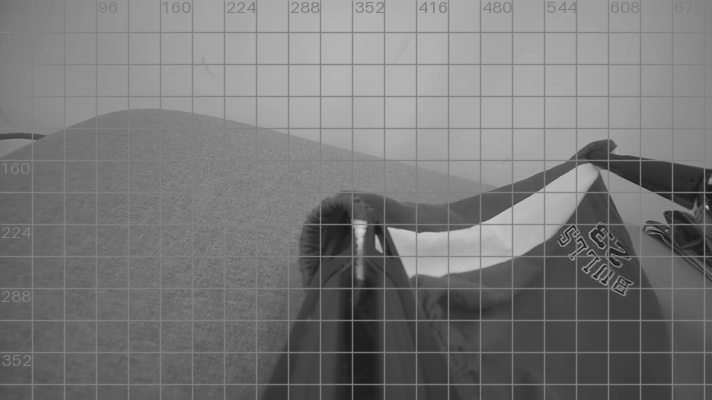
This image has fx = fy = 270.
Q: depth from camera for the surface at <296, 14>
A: Approximately 374 mm.
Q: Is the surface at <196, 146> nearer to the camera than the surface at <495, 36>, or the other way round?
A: The surface at <196, 146> is nearer the lens.
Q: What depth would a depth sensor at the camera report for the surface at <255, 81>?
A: 423 mm, roughly.
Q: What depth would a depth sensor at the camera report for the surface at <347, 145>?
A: I'd say 477 mm.
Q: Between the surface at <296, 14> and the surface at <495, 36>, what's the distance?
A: The distance is about 286 mm.
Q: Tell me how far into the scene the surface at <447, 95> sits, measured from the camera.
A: Roughly 426 mm from the viewpoint.
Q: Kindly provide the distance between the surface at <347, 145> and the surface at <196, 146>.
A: roughly 268 mm
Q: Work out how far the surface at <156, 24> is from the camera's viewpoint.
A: The depth is 383 mm.
